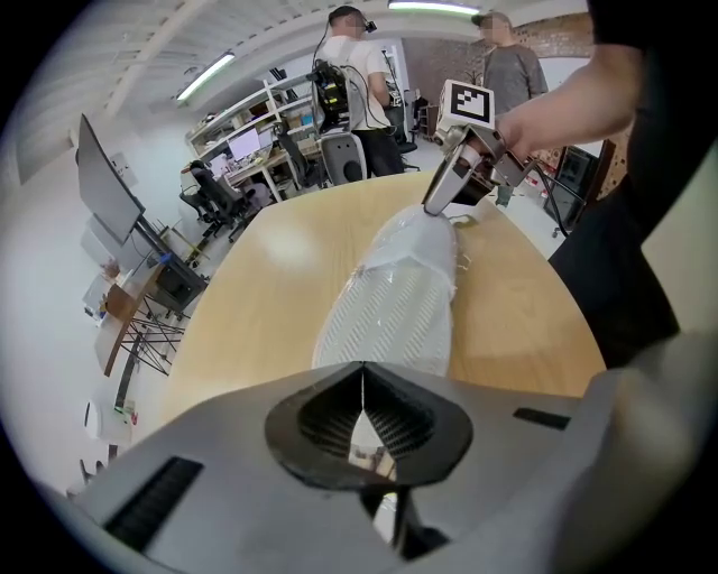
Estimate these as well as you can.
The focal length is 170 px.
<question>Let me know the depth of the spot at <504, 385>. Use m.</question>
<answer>0.110 meters</answer>
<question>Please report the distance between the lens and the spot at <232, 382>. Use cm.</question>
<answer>15.9 centimeters</answer>
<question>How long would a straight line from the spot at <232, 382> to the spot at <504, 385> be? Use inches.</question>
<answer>11.5 inches</answer>
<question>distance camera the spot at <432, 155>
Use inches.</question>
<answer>114.0 inches</answer>
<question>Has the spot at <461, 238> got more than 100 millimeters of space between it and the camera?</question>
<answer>yes</answer>
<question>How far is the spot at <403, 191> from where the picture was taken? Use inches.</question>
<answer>14.3 inches</answer>
